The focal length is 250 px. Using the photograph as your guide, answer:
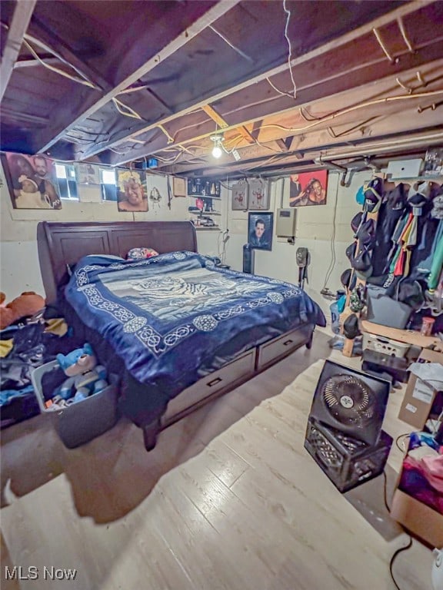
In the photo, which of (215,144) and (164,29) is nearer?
(164,29)

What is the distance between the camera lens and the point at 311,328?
2912 millimetres

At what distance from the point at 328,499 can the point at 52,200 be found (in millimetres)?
3744

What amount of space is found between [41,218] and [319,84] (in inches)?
119

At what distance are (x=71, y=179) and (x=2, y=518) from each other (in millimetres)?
3186

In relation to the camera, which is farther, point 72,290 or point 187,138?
point 72,290

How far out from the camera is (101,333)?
1.91 m

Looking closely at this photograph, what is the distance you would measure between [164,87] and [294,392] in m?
2.46

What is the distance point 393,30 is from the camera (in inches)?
42.7

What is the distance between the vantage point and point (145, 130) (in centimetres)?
190

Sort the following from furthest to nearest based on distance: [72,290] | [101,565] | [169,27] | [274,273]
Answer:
[274,273], [72,290], [101,565], [169,27]

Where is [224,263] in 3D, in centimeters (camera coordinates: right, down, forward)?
(5, -62, 507)

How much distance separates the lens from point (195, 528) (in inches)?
50.2

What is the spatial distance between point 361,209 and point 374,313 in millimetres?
1378

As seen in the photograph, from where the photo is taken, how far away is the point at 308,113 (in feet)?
6.14

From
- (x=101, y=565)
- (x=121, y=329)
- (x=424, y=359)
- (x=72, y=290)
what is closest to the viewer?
(x=101, y=565)

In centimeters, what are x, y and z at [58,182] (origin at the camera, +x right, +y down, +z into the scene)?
(-192, -132, 298)

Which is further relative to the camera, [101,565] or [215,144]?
[215,144]

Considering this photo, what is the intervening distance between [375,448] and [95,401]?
1.74 meters

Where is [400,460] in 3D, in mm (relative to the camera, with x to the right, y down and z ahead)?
(1181, 1095, 1681)

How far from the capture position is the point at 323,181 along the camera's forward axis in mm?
3502

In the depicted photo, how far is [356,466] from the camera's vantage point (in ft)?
4.77

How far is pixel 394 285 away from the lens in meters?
2.61
